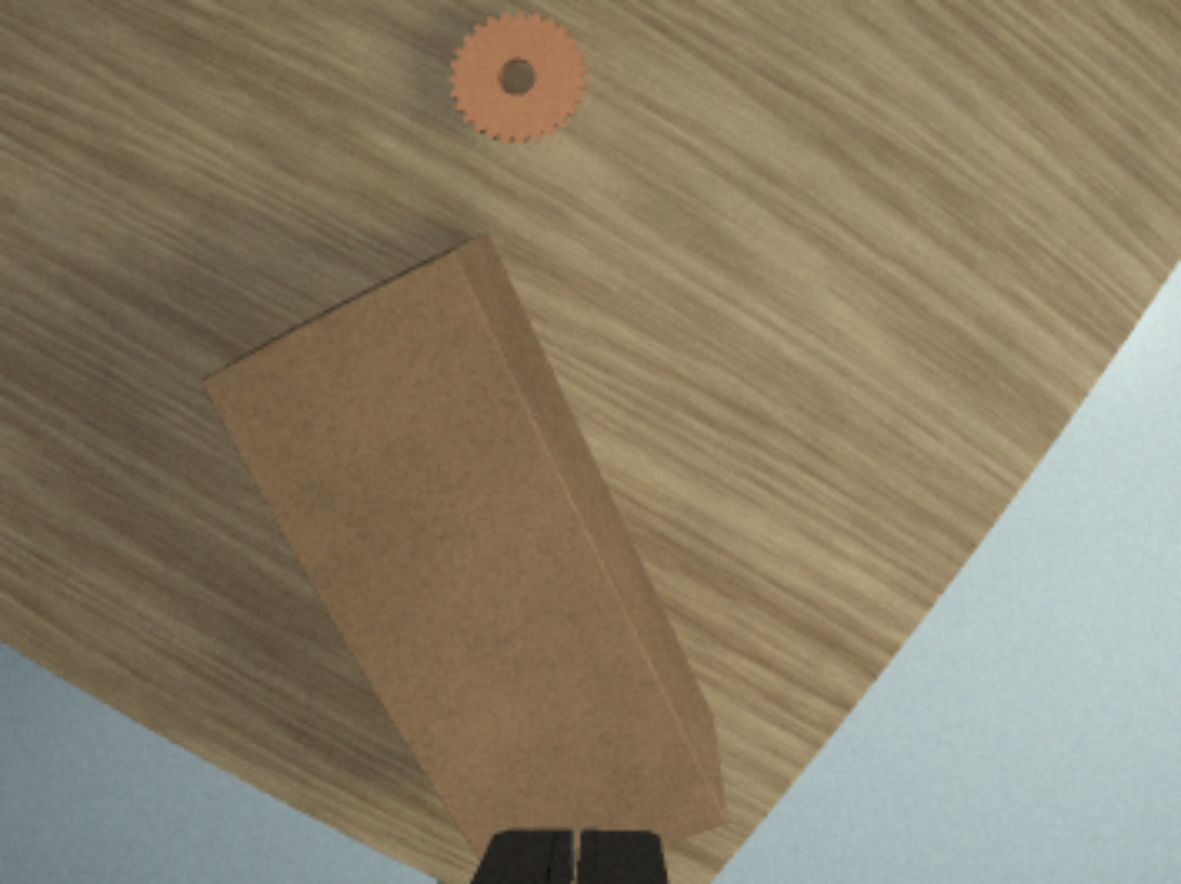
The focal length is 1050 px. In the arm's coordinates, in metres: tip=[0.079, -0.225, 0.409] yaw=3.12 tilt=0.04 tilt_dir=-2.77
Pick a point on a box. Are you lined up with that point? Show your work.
Box: at (475, 558)
Going straight down, the gripper lands at: (615, 335)
Error right in the picture ~ -0.047 m
Error up in the picture ~ -0.059 m
Picture right, in the arm's axes = (cos(yaw), sin(yaw)) = (cos(3.12), sin(3.12)) = (-1.000, 0.022)
Picture up, in the arm's axes = (-sin(yaw), cos(yaw)) = (-0.022, -1.000)
Move = error right * picture right + error up * picture up = -0.047 * (-1.000, 0.022) + (-0.059) * (-0.022, -1.000) = (0.048, 0.058) m
Target = tip + move = (0.079, -0.225) + (0.048, 0.058) = (0.127, -0.167) m
Length of the move = sqrt(0.048**2 + 0.058**2) = 0.075 m
Lined up (within 0.02 m)? 0.075 >= 0.02, so no
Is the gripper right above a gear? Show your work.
Gear: at (505, 51)
Going straight down, the gripper lands at: (615, 335)
Error right in the picture ~ -0.036 m
Error up in the picture ~ 0.109 m
Picture right, in the arm's axes = (cos(yaw), sin(yaw)) = (cos(3.12), sin(3.12)) = (-1.000, 0.022)
Picture up, in the arm's axes = (-sin(yaw), cos(yaw)) = (-0.022, -1.000)
Move = error right * picture right + error up * picture up = -0.036 * (-1.000, 0.022) + 0.109 * (-0.022, -1.000) = (0.034, -0.110) m
Target = tip + move = (0.079, -0.225) + (0.034, -0.110) = (0.113, -0.335) m
Length of the move = sqrt(0.034**2 + (-0.110)**2) = 0.115 m
Lined up (within 0.02 m)? 0.115 >= 0.02, so no
